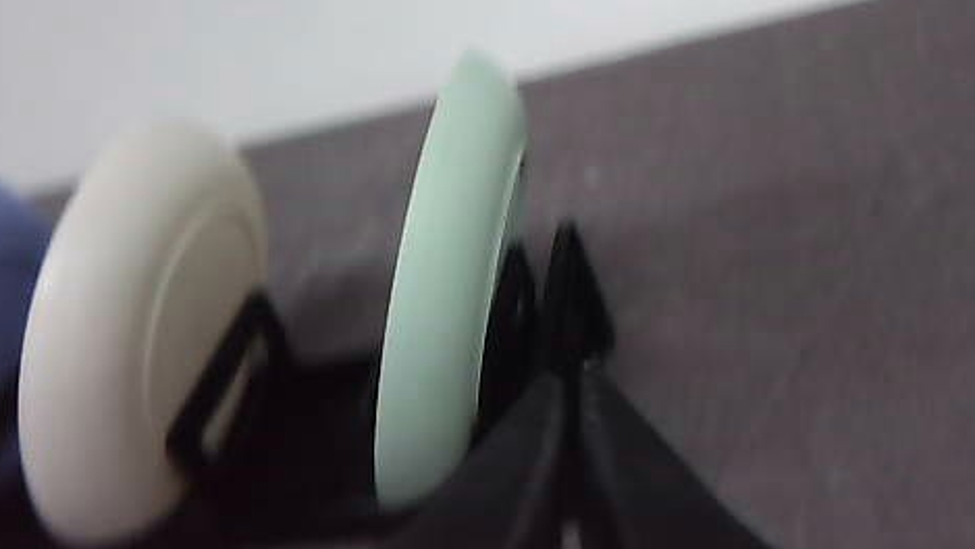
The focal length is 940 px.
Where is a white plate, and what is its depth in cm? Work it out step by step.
Pixel: (161, 240)
Endpoints: (53, 532), (207, 133)
Span in pixels = sqrt((207 - 53)^2 + (532 - 133)^2) = 428 px
Real span ≈ 17.7 cm
Depth = focal length * real span / span in pixels = 940 * 17.7 / 428 = 38.9 cm
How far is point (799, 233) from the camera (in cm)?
51.9
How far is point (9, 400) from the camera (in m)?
0.479
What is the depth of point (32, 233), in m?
0.487
